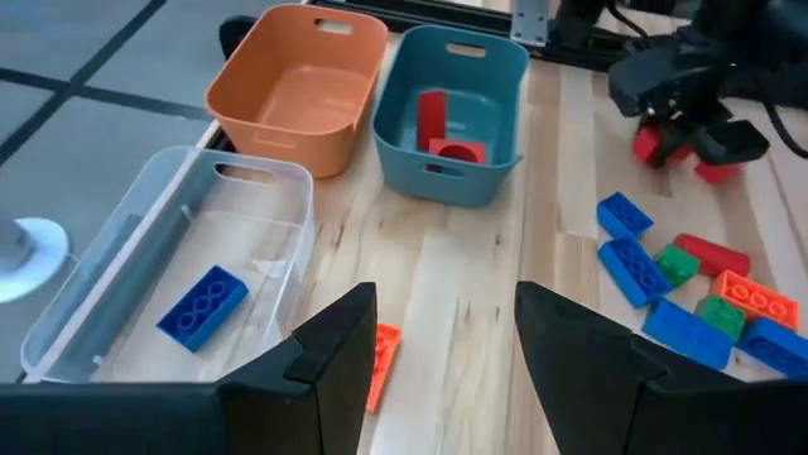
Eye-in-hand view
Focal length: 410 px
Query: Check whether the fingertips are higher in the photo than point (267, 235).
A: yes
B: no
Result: B: no
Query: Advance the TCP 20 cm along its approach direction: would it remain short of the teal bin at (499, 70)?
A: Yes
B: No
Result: A: Yes
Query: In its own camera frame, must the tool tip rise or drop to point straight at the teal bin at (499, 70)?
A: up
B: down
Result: A: up
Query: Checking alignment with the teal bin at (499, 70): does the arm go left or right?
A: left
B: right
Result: B: right
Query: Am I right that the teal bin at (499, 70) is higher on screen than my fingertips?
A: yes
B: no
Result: A: yes
